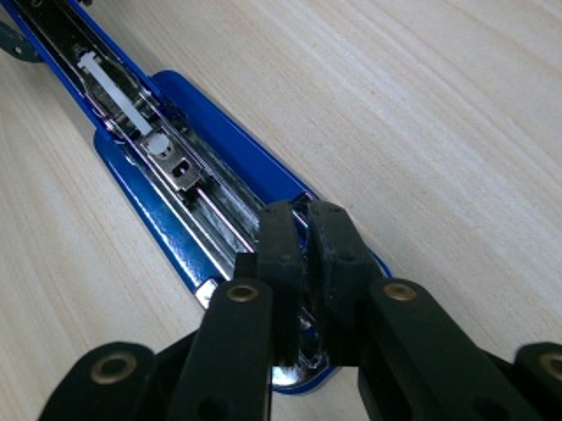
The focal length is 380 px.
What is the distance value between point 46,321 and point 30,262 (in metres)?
0.028

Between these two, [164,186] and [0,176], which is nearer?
[164,186]

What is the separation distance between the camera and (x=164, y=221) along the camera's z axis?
0.144 metres

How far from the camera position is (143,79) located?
0.444ft

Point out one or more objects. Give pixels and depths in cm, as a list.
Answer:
- white pusher rod [113,95]: 13.0 cm
- stapler [194,149]: 13.8 cm

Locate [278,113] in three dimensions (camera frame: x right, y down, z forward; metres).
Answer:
(-0.001, -0.040, 0.158)

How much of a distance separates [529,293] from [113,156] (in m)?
0.160

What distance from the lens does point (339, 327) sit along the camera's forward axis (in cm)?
7.7

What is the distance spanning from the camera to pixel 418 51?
6.09 inches

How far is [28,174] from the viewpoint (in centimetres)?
17.3

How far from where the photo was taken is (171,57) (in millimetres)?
174

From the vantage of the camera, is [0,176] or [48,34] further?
[0,176]

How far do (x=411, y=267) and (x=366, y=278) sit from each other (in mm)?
67

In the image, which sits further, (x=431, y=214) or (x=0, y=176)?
(x=0, y=176)

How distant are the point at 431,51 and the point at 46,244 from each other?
7.11 inches

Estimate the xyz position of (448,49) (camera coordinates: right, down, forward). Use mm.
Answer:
(66, -64, 153)

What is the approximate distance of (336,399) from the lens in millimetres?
122

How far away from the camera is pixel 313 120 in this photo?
0.155 metres
